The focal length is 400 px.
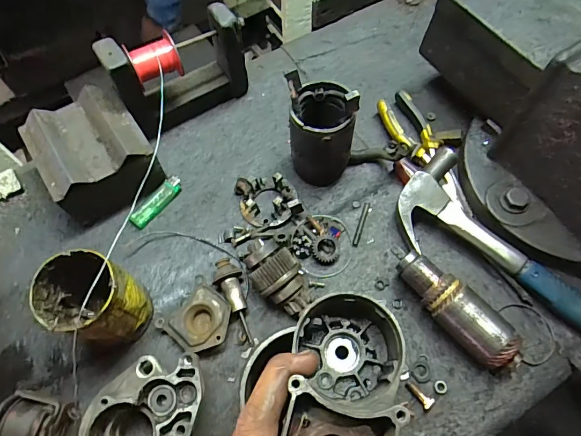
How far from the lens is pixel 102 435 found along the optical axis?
1.271ft

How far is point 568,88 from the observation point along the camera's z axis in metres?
0.372

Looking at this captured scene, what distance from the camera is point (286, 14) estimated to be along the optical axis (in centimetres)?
76.9

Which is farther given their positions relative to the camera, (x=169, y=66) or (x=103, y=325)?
(x=169, y=66)

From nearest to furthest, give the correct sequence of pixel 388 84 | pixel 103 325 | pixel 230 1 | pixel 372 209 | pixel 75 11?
pixel 103 325 < pixel 372 209 < pixel 388 84 < pixel 230 1 < pixel 75 11

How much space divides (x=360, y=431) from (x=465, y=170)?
378 millimetres

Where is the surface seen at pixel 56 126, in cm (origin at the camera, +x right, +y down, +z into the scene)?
(-27.3, -10.6, 47.1)

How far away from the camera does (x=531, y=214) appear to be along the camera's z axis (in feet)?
1.538

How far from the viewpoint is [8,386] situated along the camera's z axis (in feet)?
1.428

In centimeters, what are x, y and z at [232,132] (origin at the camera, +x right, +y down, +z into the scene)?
(-8.3, -12.1, 57.3)

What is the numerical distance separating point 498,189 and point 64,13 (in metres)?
2.568

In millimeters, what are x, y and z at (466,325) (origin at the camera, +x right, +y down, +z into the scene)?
(177, 108, 407)

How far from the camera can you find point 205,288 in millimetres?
453

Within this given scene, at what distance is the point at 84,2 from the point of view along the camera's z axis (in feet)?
7.504

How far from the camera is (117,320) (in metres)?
0.386

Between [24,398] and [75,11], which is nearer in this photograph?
[24,398]

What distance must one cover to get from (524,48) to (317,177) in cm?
26.3

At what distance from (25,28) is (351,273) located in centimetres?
249.8

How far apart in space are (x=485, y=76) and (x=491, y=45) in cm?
4.2

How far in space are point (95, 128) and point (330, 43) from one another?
15.07 inches

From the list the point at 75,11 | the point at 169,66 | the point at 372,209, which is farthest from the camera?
the point at 75,11

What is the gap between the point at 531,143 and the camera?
0.441 m

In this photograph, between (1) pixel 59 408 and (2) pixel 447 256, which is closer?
(1) pixel 59 408
